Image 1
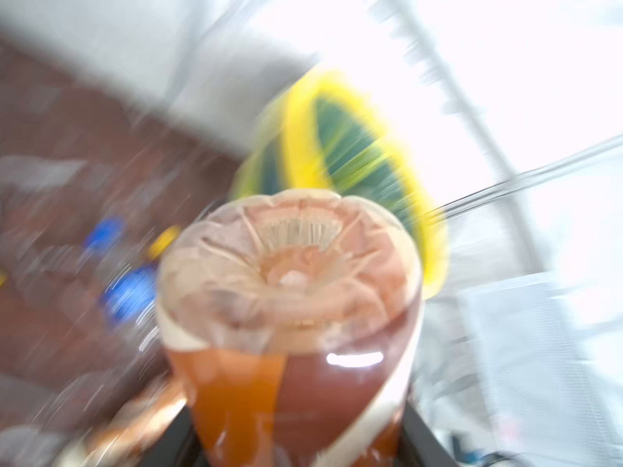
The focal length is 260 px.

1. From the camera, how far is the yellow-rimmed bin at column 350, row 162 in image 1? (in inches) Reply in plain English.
Its depth is about 17 in.
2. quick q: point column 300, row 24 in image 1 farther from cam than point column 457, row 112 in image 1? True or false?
false
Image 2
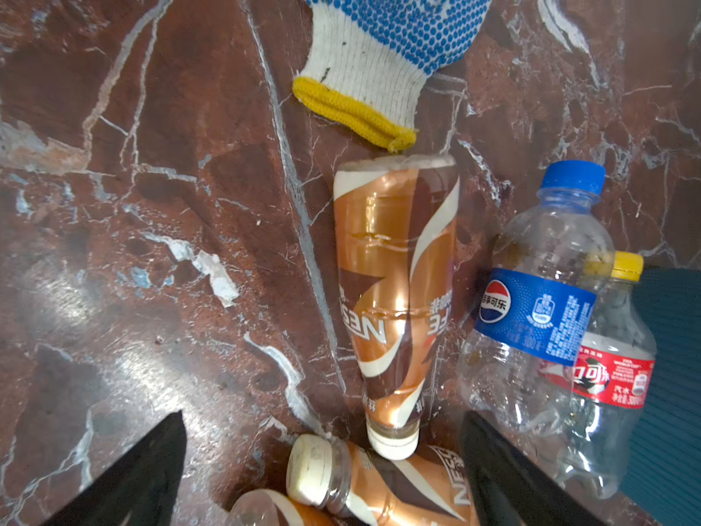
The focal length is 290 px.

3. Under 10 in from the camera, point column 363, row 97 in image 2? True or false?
true
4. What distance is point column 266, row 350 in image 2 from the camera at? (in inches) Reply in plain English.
7 in.
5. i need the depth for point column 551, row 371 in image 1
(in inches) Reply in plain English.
Point column 551, row 371 in image 1 sits about 24 in away.
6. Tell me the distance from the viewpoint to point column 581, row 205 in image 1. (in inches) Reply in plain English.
Roughly 26 in from the viewpoint.
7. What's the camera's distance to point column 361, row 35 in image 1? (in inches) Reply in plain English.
17 in from the camera.
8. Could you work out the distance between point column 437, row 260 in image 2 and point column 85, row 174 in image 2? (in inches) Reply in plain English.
Roughly 7 in in a straight line.
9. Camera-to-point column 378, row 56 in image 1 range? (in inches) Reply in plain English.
Close to 18 in.
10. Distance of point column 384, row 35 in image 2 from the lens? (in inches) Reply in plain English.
Looks like 6 in.
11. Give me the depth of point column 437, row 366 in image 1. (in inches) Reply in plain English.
It's 31 in away.
